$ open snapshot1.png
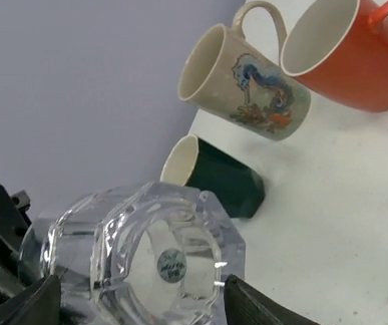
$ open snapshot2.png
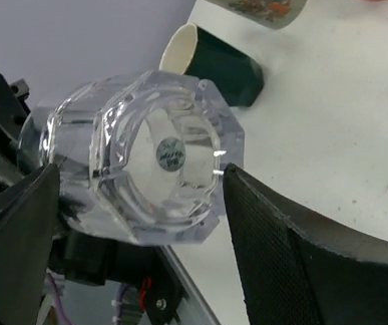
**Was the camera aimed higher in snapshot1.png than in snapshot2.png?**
yes

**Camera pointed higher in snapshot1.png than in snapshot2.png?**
yes

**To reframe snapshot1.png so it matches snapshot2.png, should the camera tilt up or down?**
down

